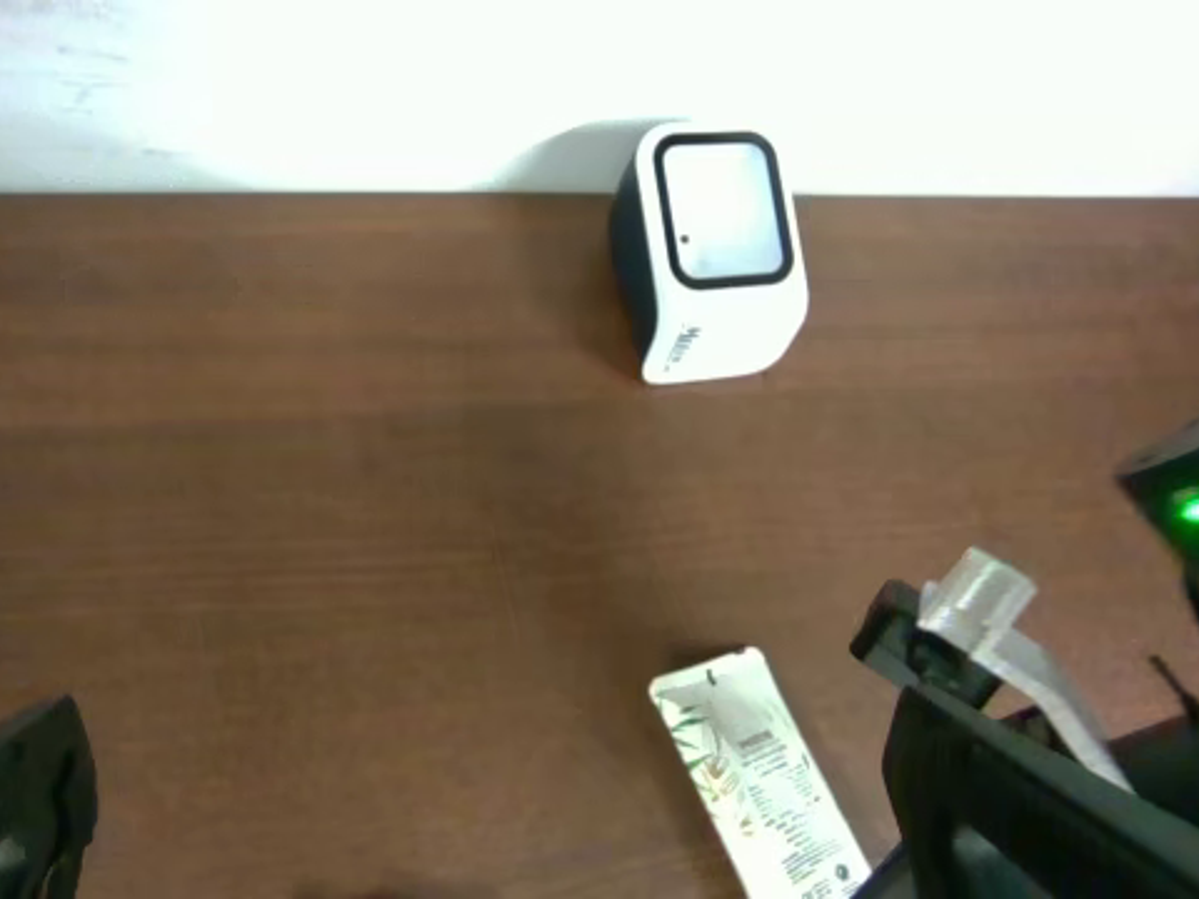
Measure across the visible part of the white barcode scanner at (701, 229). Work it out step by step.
Real size ≈ 14.6 cm
Opposite edges: (681, 124), (730, 376)
Size in the image = √((730 - 681)² + (376 - 124)²) = 257 px
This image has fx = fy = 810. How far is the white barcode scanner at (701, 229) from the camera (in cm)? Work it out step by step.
Depth = focal length · real size / size in the image = 810 · 14.6 / 257 = 46.0 cm
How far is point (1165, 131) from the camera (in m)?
0.552
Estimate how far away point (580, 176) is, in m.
0.525
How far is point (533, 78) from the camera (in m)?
0.449
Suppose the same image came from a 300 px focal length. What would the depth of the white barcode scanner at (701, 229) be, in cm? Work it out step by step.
Depth = focal length · real size / size in the image = 300 · 14.6 / 257 = 17.0 cm
